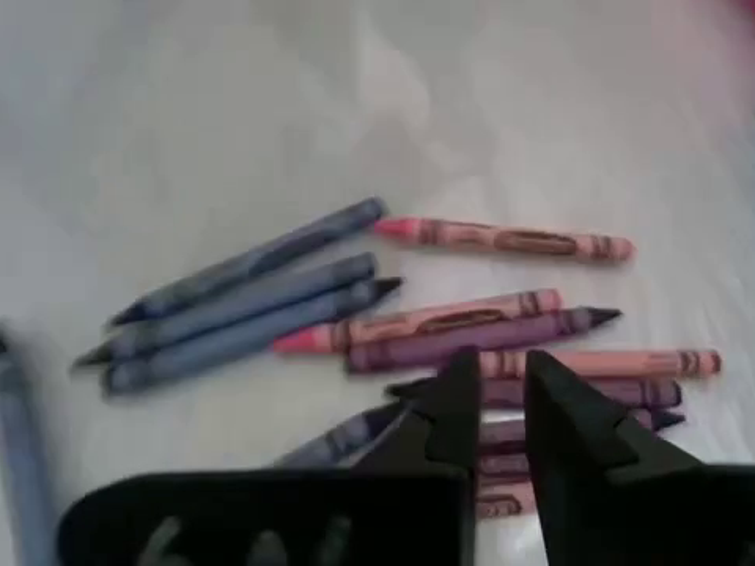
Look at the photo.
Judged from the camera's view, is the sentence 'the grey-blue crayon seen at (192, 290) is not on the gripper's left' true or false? false
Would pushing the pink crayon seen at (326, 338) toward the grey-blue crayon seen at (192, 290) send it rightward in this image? no
